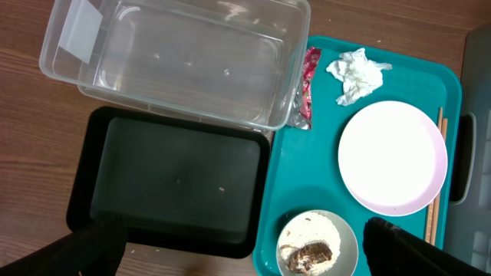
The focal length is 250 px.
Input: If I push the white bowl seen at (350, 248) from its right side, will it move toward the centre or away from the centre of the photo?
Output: Toward the centre
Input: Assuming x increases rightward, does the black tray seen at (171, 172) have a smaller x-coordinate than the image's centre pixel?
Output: Yes
